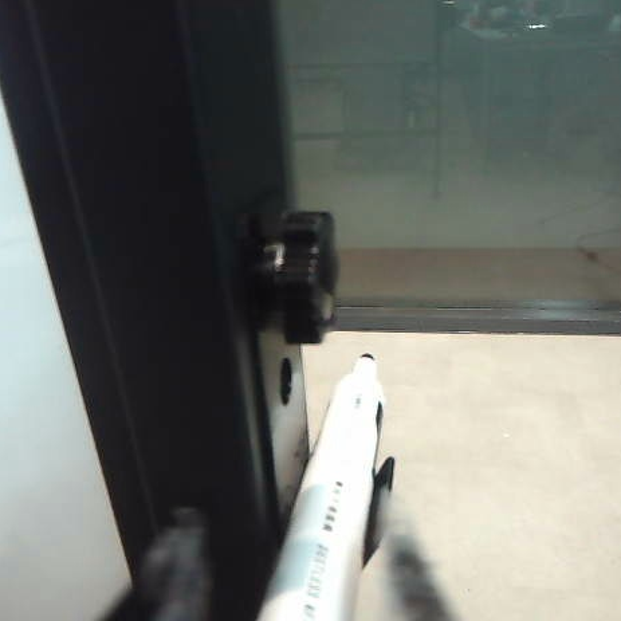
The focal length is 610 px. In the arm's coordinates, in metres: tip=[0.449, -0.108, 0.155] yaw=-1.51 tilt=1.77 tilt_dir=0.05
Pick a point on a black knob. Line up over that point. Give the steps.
Black knob: pixel (294, 271)
Spot straight below the gripper: (294, 568)
Offset right in the picture ≈ 0.002 m
Offset up in the picture ≈ 0.012 m
Picture right, in the arm's axes = (cos(yaw), sin(yaw)) = (cos(-1.51), sin(-1.51)) = (0.061, -0.998)
Picture up, in the arm's axes = (-sin(yaw), cos(yaw)) = (0.998, 0.061)
Move = offset right * picture right + offset up * picture up = 0.002 * (0.061, -0.998) + 0.012 * (0.998, 0.061) = (0.012, -0.001) m
New position = tip + move = (0.449, -0.108) + (0.012, -0.001) = (0.461, -0.109) m
Distance to move = sqrt(0.012^2 + (-0.001)^2) = 0.012 m
Already lined up (within 0.02 m)? 0.012 < 0.02, so yes
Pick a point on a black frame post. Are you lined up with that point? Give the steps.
Black frame post: pixel (141, 274)
Spot straight below the gripper: (294, 568)
Offset right in the picture ≈ -0.019 m
Offset up in the picture ≈ 0.004 m
Picture right, in the arm's axes = (cos(yaw), sin(yaw)) = (cos(-1.51), sin(-1.51)) = (0.061, -0.998)
Picture up, in the arm's axes = (-sin(yaw), cos(yaw)) = (0.998, 0.061)
Move = offset right * picture right + offset up * picture up = -0.019 * (0.061, -0.998) + 0.004 * (0.998, 0.061) = (0.003, 0.019) m
New position = tip + move = (0.449, -0.108) + (0.003, 0.019) = (0.452, -0.089) m
Distance to move = sqrt(0.003^2 + 0.019^2) = 0.019 m
Lined up (within 0.02 m)? 0.019 < 0.02, so yes
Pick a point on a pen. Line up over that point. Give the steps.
Pen: pixel (330, 507)
Spot straight below the gripper: (294, 568)
Offset right in the picture ≈ 0.005 m
Offset up in the picture ≈ 0.014 m
Picture right, in the arm's axes = (cos(yaw), sin(yaw)) = (cos(-1.51), sin(-1.51)) = (0.061, -0.998)
Picture up, in the arm's axes = (-sin(yaw), cos(yaw)) = (0.998, 0.061)
Move = offset right * picture right + offset up * picture up = 0.005 * (0.061, -0.998) + 0.014 * (0.998, 0.061) = (0.014, -0.004) m
New position = tip + move = (0.449, -0.108) + (0.014, -0.004) = (0.463, -0.112) m
Distance to move = sqrt(0.014^2 + (-0.004)^2) = 0.015 m
Already lined up (within 0.02 m)? 0.015 < 0.02, so yes
